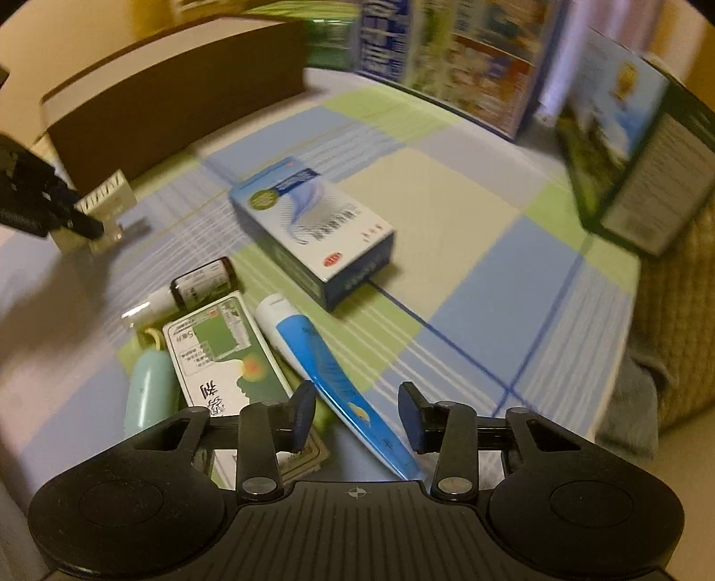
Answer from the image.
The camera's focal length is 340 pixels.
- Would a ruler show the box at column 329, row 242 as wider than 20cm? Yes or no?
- no
